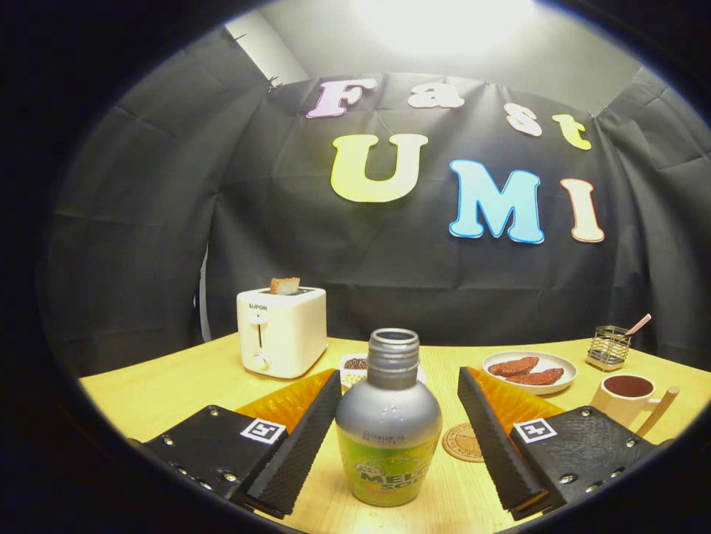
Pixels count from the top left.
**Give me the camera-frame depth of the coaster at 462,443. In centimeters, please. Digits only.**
16.3

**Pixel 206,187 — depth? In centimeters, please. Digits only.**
72.7

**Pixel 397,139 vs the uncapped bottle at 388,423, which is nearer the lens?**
uncapped bottle at 388,423

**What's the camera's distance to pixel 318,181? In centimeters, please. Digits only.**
70.6

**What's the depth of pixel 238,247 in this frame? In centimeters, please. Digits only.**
73.8

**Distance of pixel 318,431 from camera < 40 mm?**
no

